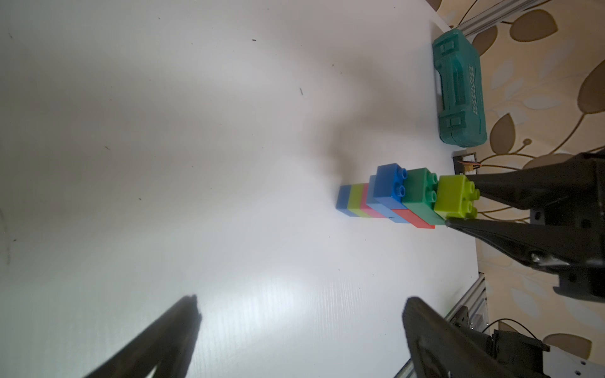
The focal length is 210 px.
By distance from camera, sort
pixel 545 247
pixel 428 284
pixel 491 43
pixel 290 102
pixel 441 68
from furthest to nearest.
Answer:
1. pixel 491 43
2. pixel 441 68
3. pixel 428 284
4. pixel 290 102
5. pixel 545 247

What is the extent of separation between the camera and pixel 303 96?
0.26 meters

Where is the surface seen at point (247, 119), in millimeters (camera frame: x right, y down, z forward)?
(-53, -63, 209)

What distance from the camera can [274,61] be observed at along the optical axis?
0.23 m

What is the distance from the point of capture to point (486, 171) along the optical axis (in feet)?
2.13

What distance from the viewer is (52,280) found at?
0.13 m

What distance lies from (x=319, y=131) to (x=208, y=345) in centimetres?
23.4

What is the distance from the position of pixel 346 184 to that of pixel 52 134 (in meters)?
0.27

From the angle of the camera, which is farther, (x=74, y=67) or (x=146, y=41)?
(x=146, y=41)

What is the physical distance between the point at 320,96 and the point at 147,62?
0.597ft

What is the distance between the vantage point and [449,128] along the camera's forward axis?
0.49 metres

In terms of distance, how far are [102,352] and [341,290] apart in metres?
0.23

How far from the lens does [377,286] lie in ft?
1.05

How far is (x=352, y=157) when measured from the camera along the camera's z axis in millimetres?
305

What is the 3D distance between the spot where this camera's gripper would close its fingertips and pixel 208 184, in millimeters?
130

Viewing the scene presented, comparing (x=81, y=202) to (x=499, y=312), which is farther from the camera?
(x=499, y=312)

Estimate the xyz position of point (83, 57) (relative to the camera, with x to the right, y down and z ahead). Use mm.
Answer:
(-145, -81, 140)

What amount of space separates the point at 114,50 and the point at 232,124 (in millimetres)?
92

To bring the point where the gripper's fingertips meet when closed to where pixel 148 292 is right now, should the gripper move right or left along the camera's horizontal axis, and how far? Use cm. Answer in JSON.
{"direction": "left", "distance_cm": 11.1}

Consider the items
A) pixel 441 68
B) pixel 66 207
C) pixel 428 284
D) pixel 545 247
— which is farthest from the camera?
pixel 441 68

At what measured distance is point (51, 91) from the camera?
0.428ft

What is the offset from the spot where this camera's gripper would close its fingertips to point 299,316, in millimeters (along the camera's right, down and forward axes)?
(-3, 81, 136)

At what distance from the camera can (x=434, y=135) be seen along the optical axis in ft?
1.61

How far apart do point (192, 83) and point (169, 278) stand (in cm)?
15.0

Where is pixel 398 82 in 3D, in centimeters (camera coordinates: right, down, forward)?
(18.4, -18.7, 40.1)

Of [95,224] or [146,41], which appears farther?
[146,41]

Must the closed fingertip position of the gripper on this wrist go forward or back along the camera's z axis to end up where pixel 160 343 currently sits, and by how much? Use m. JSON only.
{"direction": "back", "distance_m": 0.025}
